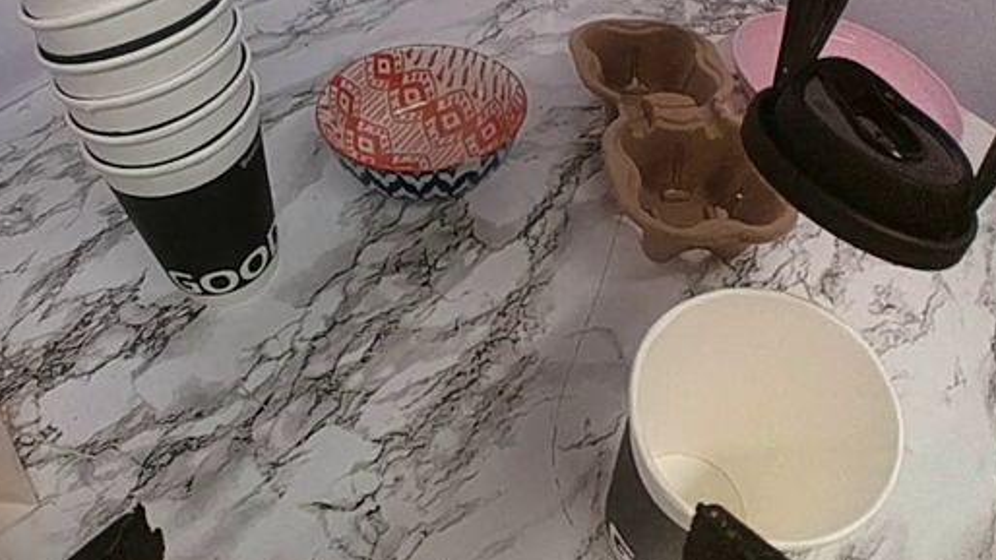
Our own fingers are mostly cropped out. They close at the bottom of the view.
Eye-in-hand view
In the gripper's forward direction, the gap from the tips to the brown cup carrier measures 28.5 centimetres.
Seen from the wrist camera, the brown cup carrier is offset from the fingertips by 16.0 centimetres right.
